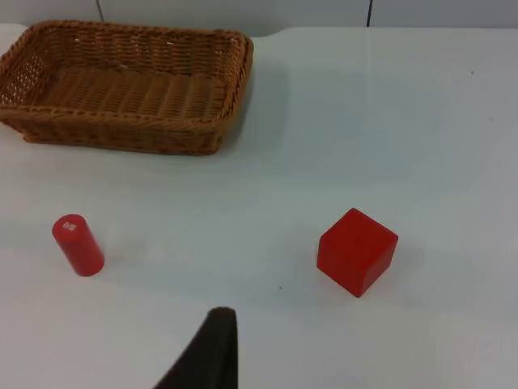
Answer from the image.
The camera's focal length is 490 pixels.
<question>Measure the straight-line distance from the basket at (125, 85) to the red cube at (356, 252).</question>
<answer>0.410 metres.</answer>
